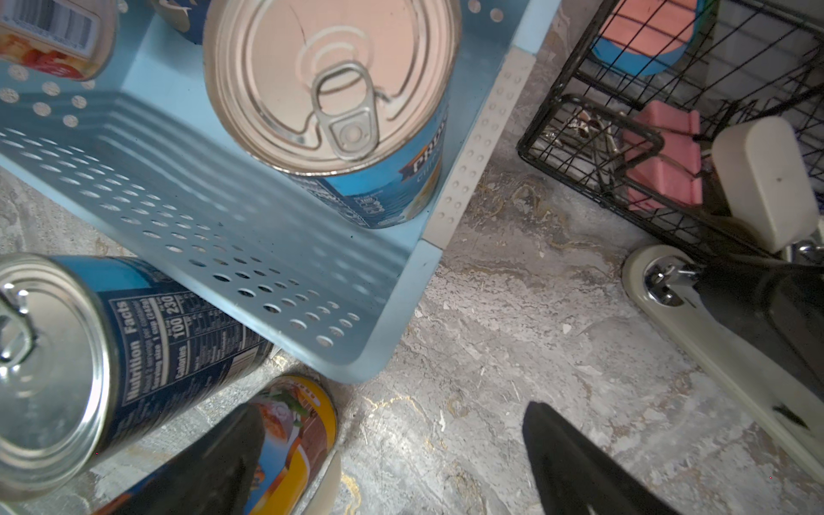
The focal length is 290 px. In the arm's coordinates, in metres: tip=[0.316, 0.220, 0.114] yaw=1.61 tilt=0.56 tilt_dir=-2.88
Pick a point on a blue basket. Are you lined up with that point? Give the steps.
Blue basket: pixel (147, 170)
Where the gripper would land: (419, 346)
Error right in the image ≈ -0.214 m
Error up in the image ≈ 0.122 m
Image right, in the arm's axes = (cos(yaw), sin(yaw)) = (cos(1.61), sin(1.61)) = (-0.039, 0.999)
Image up, in the arm's axes = (-sin(yaw), cos(yaw)) = (-0.999, -0.039)
Move = error right × image right + error up × image up = -0.214 × (-0.039, 0.999) + 0.122 × (-0.999, -0.039) = (-0.114, -0.219) m
Target = tip + move = (0.316, 0.220) + (-0.114, -0.219) = (0.202, 0.001) m
Distance to move = √((-0.114)² + (-0.219)²) = 0.247 m
Lined up (within 0.02 m)? 0.247 ≥ 0.02, so no
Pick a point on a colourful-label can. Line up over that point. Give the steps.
Colourful-label can: pixel (118, 347)
Where the gripper would land: (419, 346)
Error right in the image ≈ -0.103 m
Error up in the image ≈ 0.019 m
Image right, in the arm's axes = (cos(yaw), sin(yaw)) = (cos(1.61), sin(1.61)) = (-0.039, 0.999)
Image up, in the arm's axes = (-sin(yaw), cos(yaw)) = (-0.999, -0.039)
Move = error right × image right + error up × image up = -0.103 × (-0.039, 0.999) + 0.019 × (-0.999, -0.039) = (-0.015, -0.104) m
Target = tip + move = (0.316, 0.220) + (-0.015, -0.104) = (0.301, 0.116) m
Distance to move = √((-0.015)² + (-0.104)²) = 0.105 m
Lined up to begin with (within 0.02 m)? 0.105 ≥ 0.02, so no
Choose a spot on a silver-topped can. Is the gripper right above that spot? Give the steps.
Silver-topped can: pixel (327, 76)
Where the gripper would land: (419, 346)
Error right in the image ≈ -0.023 m
Error up in the image ≈ 0.106 m
Image right, in the arm's axes = (cos(yaw), sin(yaw)) = (cos(1.61), sin(1.61)) = (-0.039, 0.999)
Image up, in the arm's axes = (-sin(yaw), cos(yaw)) = (-0.999, -0.039)
Move = error right × image right + error up × image up = -0.023 × (-0.039, 0.999) + 0.106 × (-0.999, -0.039) = (-0.105, -0.027) m
Target = tip + move = (0.316, 0.220) + (-0.105, -0.027) = (0.211, 0.193) m
Distance to move = √((-0.105)² + (-0.027)²) = 0.108 m
Lined up (within 0.02 m)? 0.108 ≥ 0.02, so no
